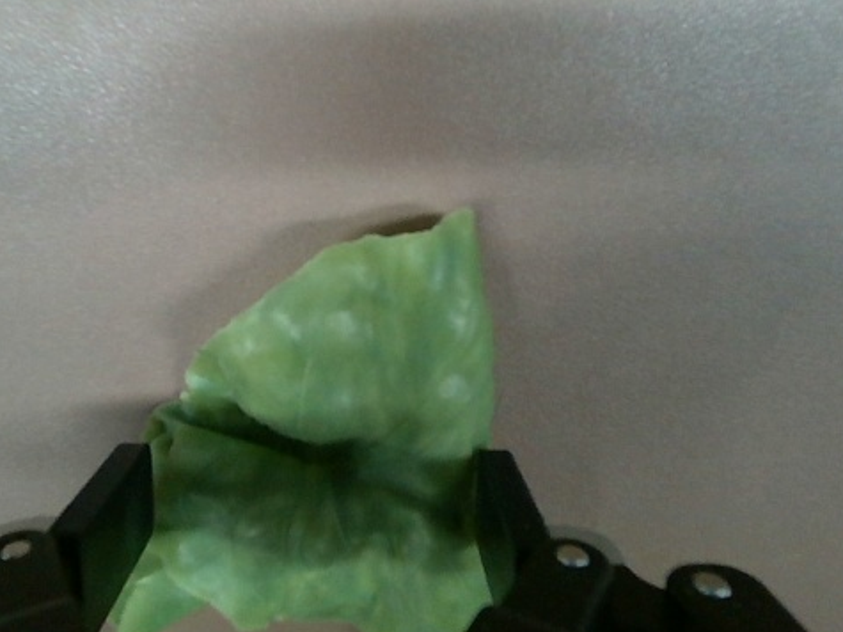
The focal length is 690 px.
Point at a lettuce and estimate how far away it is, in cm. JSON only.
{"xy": [322, 434], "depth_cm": 14.1}
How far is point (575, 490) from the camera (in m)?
0.171
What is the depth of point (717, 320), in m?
0.162
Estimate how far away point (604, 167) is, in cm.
15.3
